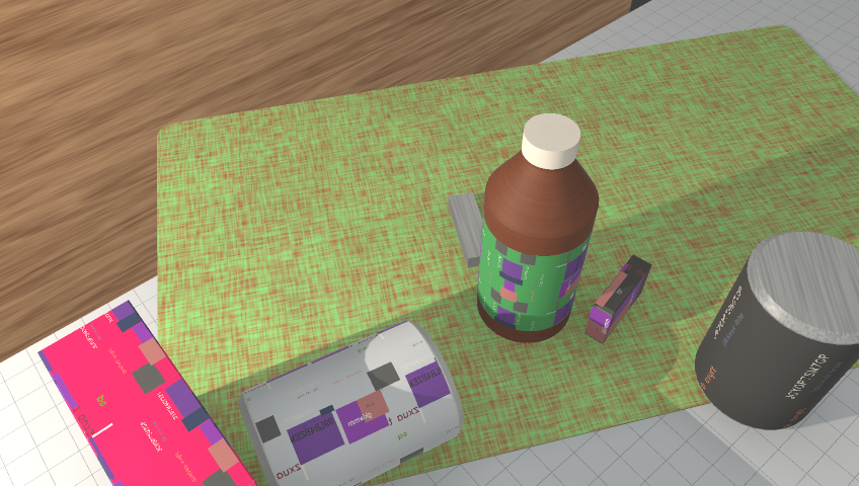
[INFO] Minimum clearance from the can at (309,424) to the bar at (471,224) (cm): 9
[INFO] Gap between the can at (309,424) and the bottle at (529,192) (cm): 6
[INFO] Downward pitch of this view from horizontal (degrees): 51
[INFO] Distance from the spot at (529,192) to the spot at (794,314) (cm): 15
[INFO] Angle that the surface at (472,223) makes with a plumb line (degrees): 90
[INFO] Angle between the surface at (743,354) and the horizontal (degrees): 90
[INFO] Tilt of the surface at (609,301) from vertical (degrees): 90
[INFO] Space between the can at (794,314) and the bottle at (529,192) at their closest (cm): 9
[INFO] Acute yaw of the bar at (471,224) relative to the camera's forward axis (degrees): 11
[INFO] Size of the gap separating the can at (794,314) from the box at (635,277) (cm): 5
